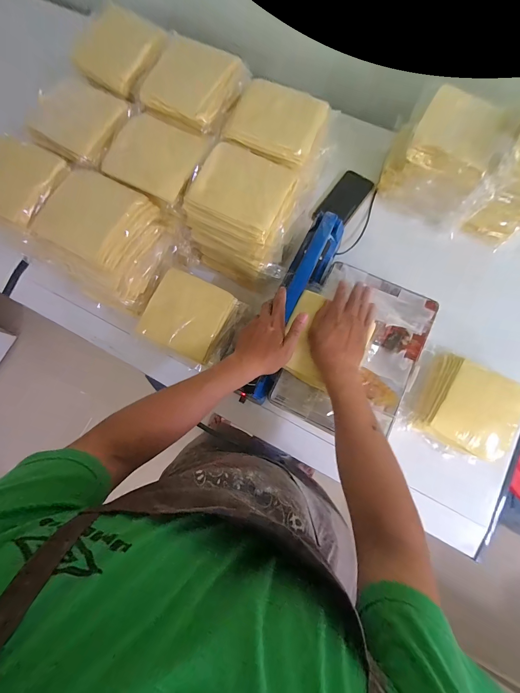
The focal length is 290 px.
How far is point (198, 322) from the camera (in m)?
0.502
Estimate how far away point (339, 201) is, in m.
0.661
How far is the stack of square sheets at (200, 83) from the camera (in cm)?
51.3
